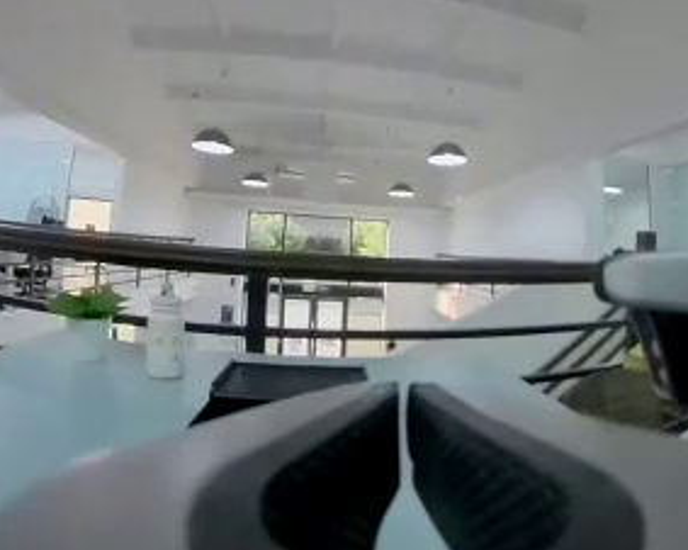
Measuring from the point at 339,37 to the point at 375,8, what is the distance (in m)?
0.742

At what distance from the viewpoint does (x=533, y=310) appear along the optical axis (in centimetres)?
253.8

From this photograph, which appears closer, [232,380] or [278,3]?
[232,380]

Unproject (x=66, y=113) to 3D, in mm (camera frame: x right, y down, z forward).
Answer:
(-3164, -1635, 3392)

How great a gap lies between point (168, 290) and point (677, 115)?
12.955 ft

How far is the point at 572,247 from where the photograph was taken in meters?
3.904

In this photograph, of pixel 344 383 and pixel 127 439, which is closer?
pixel 127 439

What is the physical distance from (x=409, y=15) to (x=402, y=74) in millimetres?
1030

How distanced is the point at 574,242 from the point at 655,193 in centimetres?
152.8

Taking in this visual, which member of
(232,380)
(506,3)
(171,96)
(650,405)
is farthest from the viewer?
(171,96)

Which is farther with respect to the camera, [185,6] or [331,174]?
[331,174]

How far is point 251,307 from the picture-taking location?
1.103 metres

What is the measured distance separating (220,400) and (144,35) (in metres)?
5.269

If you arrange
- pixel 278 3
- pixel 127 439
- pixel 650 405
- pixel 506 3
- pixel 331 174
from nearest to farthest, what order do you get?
pixel 127 439 → pixel 650 405 → pixel 506 3 → pixel 278 3 → pixel 331 174

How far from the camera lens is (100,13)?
3.193 metres

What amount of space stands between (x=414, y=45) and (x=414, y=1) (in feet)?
2.581

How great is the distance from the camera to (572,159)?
370.9cm

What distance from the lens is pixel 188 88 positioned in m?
4.952

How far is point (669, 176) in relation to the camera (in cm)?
370.1

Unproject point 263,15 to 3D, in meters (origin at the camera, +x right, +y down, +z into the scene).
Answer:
(-1.048, -3.003, 3.643)

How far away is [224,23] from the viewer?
380.5cm

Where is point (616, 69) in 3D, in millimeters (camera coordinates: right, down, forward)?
(2896, -2109, 2833)

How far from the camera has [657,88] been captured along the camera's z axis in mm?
2420
